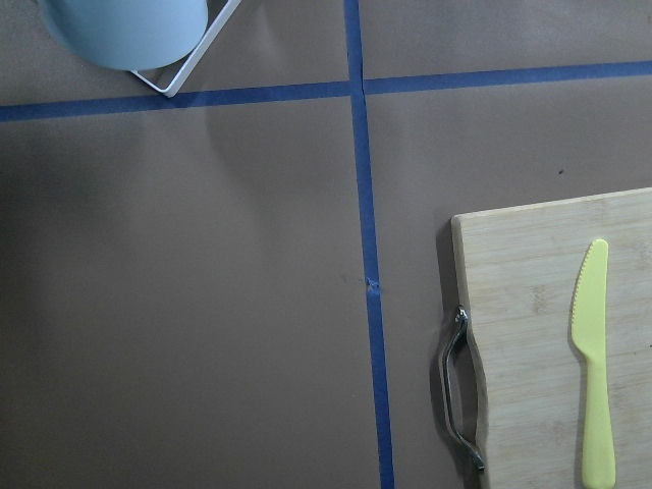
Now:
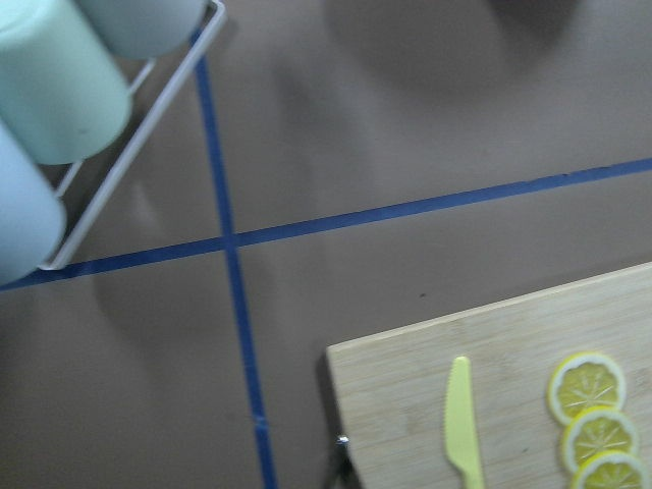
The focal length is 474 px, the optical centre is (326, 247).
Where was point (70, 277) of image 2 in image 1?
[180, 107]
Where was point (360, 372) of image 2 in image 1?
[490, 243]
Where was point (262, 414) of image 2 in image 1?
[376, 279]
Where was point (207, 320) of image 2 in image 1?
[326, 172]
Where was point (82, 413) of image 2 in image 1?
[184, 256]
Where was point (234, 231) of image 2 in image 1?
[362, 76]
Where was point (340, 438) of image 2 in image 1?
[462, 310]
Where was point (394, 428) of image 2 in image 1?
[520, 306]
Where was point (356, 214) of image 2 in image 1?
[499, 72]
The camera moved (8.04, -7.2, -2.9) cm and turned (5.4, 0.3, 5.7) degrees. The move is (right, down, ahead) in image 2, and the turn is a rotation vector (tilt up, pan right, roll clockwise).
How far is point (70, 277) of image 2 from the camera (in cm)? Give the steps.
In image 1: (180, 107)
Lens distortion: small
Corrected for the turn = (180, 107) rotated by (-5.4, -0.3, -5.7) degrees = (170, 169)
Disparity in y = 169 - 277 = -108 px
Pixels from centre = 169 - 247 = -78 px
Depth = (focal length * move down - pixels from centre * move ahead) / disparity = (474 * (-7.2) - (-78) * (-2.9)) / (-108) = (-3412.8 - 226.2) / (-108) = -3639 / (-108) = 33.7 cm
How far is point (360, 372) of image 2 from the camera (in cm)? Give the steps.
In image 1: (490, 243)
Lens distortion: small
Corrected for the turn = (490, 243) rotated by (-5.4, -0.3, -5.7) degrees = (489, 271)
Disparity in x = 489 - 360 = 129 px
Pixels from centre = 489 - 326 = 163 px
Depth = (focal length * move right - pixels from centre * move ahead) / disparity = (474 * 8.04 - 163 * (-2.9)) / 129 = (3810.96 - (-472.7)) / 129 = 4283.66 / 129 = 33.2 cm
